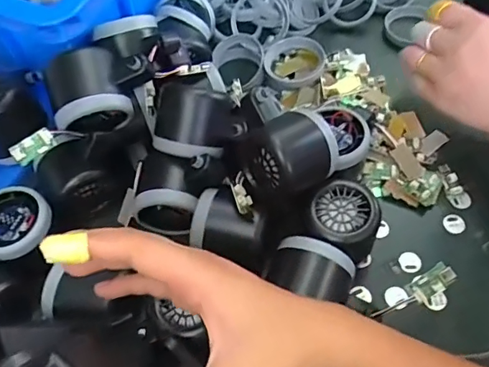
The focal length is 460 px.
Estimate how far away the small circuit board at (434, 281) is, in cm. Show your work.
Endpoints: (449, 266), (417, 301)
True size ≈ 3.1 cm
Apparent size = sqrt((449 - 417)^2 + (301 - 266)^2) = 47 px
Depth = focal length * true size / apparent size = 460 * 3.1 / 47 = 30.3 cm
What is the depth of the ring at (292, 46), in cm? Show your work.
Endpoints: (263, 63), (324, 63)
True size ≈ 6.1 cm
Apparent size = 324 - 263 = 61 px
Depth = focal length * true size / apparent size = 460 * 6.1 / 61 = 46.0 cm
